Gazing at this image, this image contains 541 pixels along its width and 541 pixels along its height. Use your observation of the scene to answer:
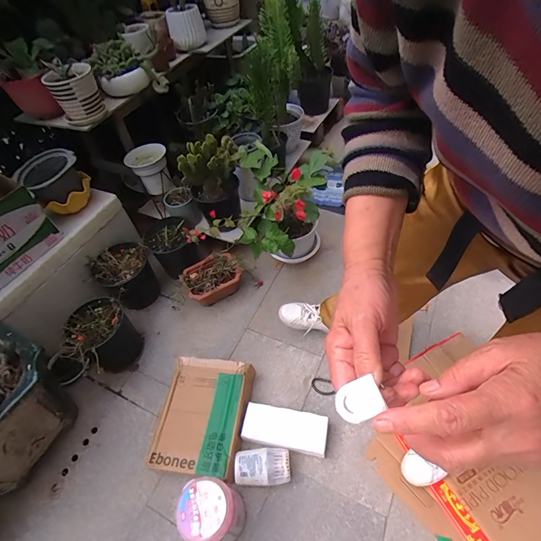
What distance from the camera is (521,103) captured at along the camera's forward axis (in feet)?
0.613

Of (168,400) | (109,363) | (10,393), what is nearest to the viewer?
(10,393)

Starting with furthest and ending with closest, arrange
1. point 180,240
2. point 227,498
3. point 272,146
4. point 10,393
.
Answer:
point 272,146, point 180,240, point 10,393, point 227,498

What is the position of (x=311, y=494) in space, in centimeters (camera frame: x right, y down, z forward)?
(11.1, 60.4, 91.6)

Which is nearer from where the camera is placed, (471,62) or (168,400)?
(471,62)

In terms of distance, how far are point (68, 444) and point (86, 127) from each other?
3.553 feet

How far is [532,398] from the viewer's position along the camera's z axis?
0.651ft

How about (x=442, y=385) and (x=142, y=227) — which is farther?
(x=142, y=227)

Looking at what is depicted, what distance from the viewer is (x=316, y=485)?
3.040ft

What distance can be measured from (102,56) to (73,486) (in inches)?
58.70

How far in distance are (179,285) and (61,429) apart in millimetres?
626

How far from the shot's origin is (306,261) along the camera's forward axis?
56.88 inches

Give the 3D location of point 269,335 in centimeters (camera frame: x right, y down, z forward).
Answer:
(-0.4, 24.0, 124.7)

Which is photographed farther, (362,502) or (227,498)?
(362,502)

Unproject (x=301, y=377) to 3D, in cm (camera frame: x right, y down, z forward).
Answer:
(10.2, 35.5, 113.0)

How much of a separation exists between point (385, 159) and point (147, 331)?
3.947ft

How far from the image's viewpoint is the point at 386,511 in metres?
0.874

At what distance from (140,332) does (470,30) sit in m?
1.339

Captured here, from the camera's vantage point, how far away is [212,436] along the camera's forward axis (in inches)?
38.01

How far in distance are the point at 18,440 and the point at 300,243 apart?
1.082m

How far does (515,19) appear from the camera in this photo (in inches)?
6.61

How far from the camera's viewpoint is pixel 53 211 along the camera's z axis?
123.7 cm

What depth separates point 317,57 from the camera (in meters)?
1.744
